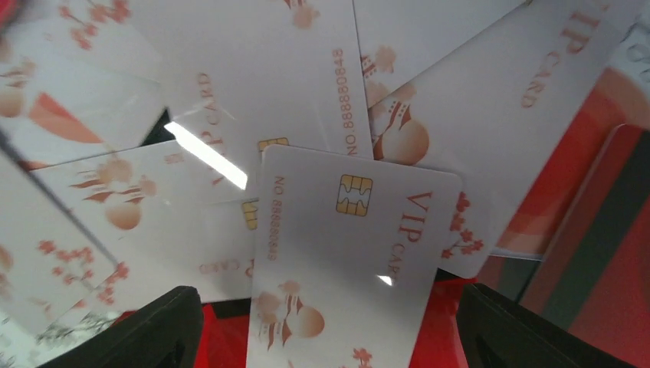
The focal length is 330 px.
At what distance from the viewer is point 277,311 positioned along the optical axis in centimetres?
10.8

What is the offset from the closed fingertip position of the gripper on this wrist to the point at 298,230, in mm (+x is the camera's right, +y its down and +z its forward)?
(-10, -21, 3)

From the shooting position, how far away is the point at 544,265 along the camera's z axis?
0.095 m

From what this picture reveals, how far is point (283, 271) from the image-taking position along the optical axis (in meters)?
0.103

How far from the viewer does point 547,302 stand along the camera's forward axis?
9.8 centimetres

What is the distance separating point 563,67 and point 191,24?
9.5cm

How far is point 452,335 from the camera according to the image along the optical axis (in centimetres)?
10.4

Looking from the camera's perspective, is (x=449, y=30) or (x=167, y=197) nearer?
(x=449, y=30)

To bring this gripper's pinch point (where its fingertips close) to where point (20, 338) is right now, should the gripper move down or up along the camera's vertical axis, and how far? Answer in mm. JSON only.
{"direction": "down", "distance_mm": 25}

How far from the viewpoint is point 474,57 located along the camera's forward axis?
81 millimetres

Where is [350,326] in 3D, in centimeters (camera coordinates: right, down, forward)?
(0.8, 4.5, 10.6)

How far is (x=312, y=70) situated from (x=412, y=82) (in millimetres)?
26

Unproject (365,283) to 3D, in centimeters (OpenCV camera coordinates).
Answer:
(1.2, 3.0, 10.1)

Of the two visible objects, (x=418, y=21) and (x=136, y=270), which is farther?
(x=136, y=270)

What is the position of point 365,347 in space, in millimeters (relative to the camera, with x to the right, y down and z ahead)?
(13, 53, 108)

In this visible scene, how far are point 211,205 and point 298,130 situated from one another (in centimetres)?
3.6

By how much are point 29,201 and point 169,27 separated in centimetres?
7.6

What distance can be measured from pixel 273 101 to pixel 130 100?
0.139ft

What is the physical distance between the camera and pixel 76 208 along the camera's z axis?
0.106 meters

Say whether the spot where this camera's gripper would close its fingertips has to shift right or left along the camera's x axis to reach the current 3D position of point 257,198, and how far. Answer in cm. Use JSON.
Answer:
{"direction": "left", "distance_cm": 2.2}

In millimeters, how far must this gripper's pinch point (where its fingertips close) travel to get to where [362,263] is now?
15

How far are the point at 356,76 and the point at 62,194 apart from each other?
0.100 m

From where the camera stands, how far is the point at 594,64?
8.0 cm

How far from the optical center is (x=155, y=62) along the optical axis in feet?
0.295
